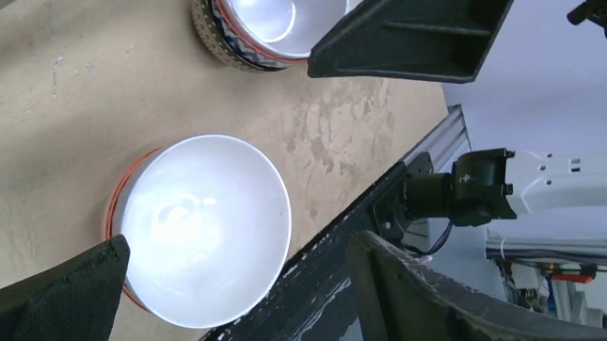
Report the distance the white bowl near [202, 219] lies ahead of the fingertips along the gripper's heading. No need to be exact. 10 cm
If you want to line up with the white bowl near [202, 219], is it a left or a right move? Left
